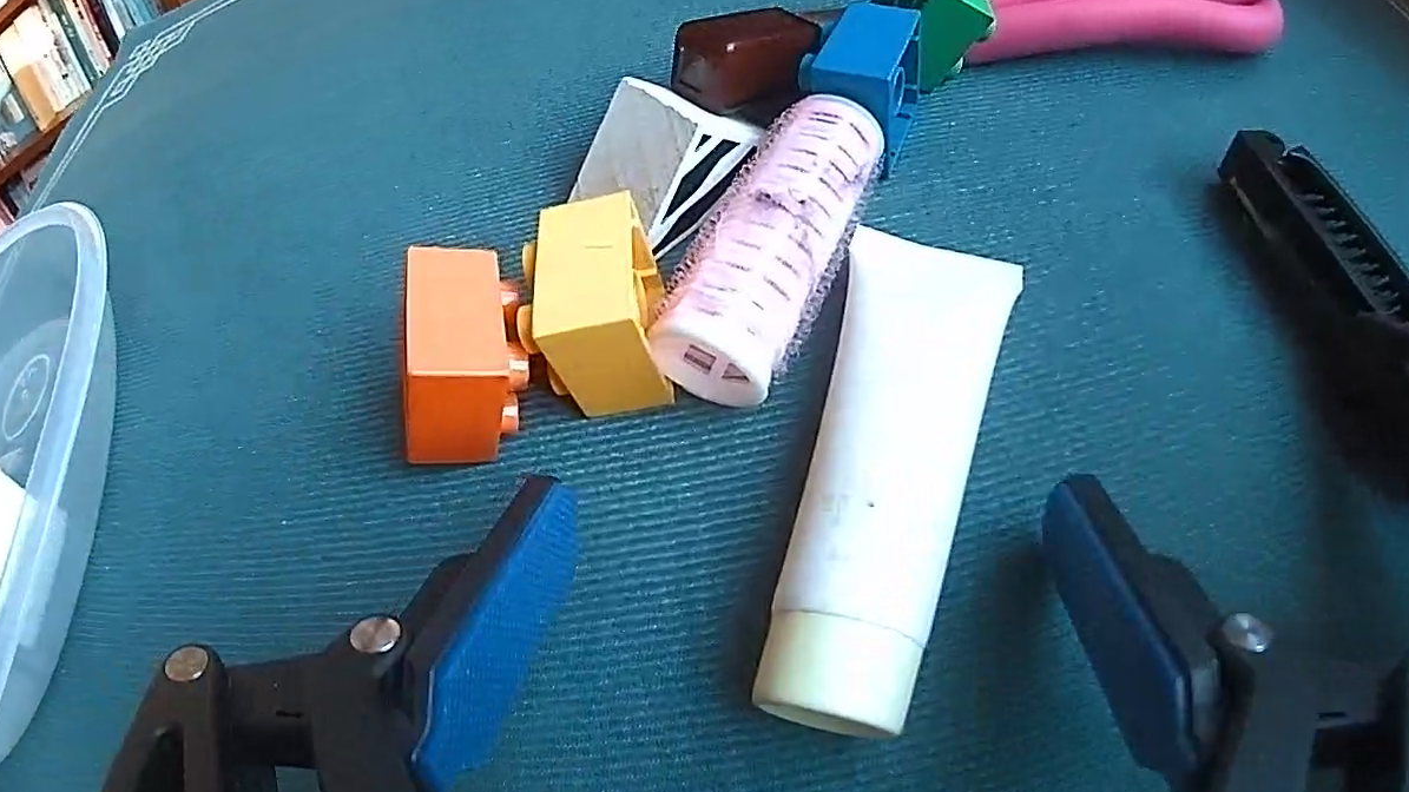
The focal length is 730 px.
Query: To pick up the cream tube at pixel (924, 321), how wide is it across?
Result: 2.5 cm
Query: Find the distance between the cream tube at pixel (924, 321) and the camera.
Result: 12.8 cm
